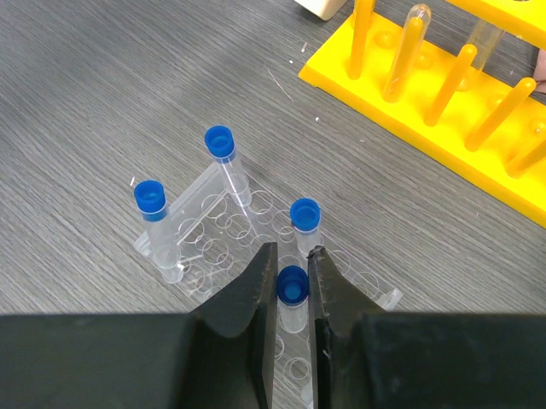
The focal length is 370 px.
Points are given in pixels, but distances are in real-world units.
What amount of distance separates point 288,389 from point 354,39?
0.709ft

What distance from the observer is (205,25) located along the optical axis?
308 millimetres

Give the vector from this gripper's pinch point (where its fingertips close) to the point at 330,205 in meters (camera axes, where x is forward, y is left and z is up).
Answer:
(0.097, -0.031, 0.019)

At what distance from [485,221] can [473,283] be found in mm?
43

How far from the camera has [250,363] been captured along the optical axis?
62 millimetres

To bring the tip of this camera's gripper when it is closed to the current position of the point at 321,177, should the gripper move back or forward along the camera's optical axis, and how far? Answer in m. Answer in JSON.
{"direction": "forward", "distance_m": 0.104}

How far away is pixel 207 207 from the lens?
0.816 feet

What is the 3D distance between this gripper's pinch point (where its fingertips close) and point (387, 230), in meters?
0.11

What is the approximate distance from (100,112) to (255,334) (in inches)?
10.52

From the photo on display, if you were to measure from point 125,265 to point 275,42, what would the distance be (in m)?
0.20

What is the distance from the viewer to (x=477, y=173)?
233mm

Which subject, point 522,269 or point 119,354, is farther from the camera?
point 522,269

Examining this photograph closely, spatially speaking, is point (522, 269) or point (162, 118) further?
point (162, 118)

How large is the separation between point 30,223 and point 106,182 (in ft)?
0.18

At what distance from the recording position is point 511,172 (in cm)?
22.5

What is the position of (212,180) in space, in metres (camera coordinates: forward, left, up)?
(0.253, 0.040, 0.016)

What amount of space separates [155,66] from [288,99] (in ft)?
0.36

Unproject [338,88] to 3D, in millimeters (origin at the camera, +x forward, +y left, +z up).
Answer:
(265, -48, 84)

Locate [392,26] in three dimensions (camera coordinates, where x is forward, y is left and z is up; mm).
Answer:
(275, -91, 135)

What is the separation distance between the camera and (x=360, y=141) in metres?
0.26

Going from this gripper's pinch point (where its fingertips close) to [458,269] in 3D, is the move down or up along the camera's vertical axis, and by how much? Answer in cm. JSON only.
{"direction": "down", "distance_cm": 2.1}

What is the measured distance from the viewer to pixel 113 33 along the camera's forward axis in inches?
12.30

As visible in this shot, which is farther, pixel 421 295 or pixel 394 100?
pixel 394 100

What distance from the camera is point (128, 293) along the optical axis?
0.778 ft

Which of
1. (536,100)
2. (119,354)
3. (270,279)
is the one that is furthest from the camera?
(536,100)

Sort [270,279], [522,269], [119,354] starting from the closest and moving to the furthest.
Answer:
[119,354], [270,279], [522,269]

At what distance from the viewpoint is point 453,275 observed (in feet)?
0.73
